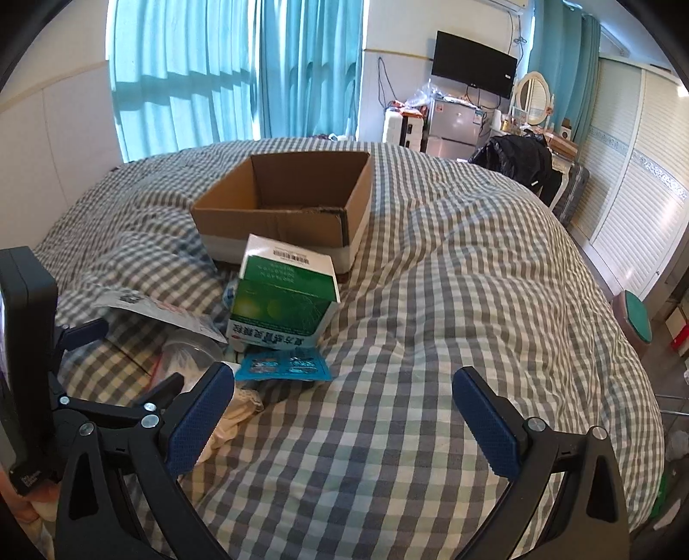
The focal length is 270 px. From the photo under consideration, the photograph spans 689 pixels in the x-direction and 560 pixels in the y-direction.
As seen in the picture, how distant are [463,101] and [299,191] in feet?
6.41

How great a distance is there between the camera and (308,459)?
136 mm

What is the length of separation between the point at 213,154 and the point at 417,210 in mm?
624

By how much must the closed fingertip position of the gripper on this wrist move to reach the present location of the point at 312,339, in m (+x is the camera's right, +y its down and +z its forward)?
(-0.033, 0.012, 0.130)

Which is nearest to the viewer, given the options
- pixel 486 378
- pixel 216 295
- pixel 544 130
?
pixel 486 378

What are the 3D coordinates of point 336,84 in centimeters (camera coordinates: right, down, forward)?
(-6.9, -180.8, 183.2)

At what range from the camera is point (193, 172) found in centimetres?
53.4

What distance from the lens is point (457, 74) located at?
1.47 m

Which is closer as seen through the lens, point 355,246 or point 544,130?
point 355,246

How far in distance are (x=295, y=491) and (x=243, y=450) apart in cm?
5.9

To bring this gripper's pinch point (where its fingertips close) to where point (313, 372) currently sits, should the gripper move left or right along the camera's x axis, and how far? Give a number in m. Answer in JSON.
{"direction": "left", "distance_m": 0.023}

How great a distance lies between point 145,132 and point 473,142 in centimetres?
216.2

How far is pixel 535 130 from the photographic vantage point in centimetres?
151.7

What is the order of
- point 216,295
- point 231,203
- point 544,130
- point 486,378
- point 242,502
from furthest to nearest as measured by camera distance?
point 544,130
point 231,203
point 216,295
point 486,378
point 242,502

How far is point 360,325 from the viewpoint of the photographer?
10.11 inches

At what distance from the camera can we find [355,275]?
14.11 inches

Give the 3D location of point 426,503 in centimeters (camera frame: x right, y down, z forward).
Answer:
(4.4, 11.5, 10.4)

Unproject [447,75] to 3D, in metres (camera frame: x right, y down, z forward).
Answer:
(0.834, -1.731, 1.503)

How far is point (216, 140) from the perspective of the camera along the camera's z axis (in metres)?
1.42

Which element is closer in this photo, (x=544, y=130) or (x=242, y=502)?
(x=242, y=502)

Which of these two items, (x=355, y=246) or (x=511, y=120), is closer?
(x=355, y=246)

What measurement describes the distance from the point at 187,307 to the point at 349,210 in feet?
0.75

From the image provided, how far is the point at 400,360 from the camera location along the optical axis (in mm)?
195

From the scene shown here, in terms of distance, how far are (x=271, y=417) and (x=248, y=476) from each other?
0.160 feet

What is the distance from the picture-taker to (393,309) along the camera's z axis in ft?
0.86

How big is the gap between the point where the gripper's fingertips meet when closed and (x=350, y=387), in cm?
5.7

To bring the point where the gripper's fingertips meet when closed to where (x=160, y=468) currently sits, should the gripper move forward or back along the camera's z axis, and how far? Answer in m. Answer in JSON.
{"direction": "back", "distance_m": 0.088}
